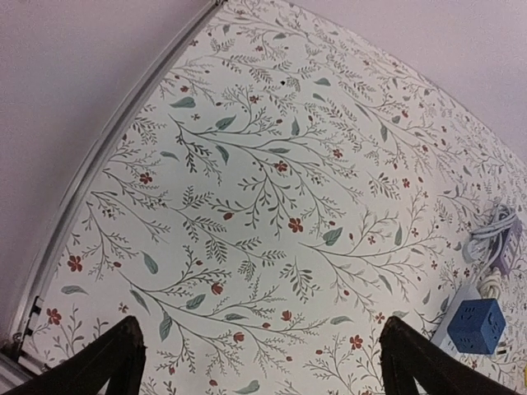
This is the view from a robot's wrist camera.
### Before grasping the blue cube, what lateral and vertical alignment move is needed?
Move the gripper 27.4 cm right and 17.6 cm down.

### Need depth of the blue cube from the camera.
Estimated at 25.7 cm.

